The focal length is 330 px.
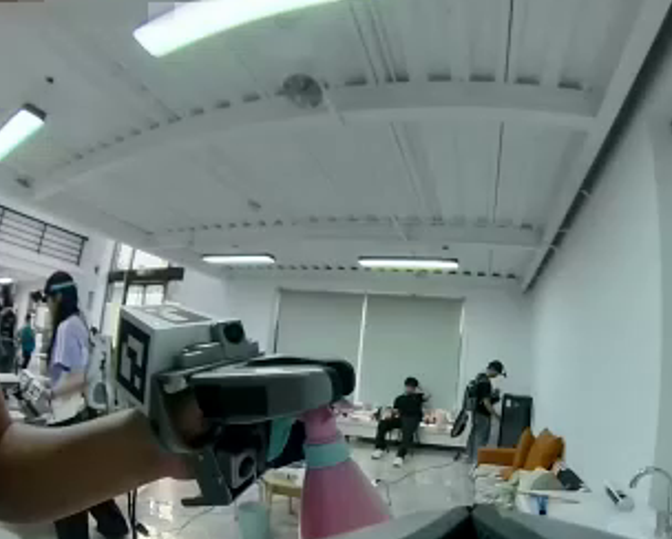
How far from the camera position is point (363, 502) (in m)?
0.20

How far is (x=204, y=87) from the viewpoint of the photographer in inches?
84.80

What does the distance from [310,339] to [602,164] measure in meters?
4.12

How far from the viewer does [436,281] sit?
172.54 inches

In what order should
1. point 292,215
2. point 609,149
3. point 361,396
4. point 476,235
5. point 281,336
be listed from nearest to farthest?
1. point 609,149
2. point 476,235
3. point 292,215
4. point 361,396
5. point 281,336

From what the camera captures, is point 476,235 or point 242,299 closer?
point 476,235

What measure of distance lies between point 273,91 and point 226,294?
3931mm

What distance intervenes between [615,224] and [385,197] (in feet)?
6.80

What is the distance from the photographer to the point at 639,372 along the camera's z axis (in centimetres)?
93.0

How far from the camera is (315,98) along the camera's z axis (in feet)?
5.32

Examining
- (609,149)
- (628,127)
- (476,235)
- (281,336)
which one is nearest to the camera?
(628,127)

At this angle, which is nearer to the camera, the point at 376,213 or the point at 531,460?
the point at 531,460

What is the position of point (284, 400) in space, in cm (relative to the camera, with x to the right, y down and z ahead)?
(-3.6, 8.0, 21.1)

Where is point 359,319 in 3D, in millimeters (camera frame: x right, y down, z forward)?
(298, 671, 4672)

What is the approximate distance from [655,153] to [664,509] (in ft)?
5.04

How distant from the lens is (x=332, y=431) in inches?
8.57

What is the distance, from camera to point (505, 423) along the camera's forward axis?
3251 millimetres

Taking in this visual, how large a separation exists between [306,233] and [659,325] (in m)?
3.54

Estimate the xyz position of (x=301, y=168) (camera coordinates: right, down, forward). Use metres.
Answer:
(-0.303, -0.829, 2.961)

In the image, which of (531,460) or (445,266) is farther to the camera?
(445,266)

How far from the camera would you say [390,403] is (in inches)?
167.09

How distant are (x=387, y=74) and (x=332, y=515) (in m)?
2.05

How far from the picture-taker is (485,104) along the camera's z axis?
1.59 meters
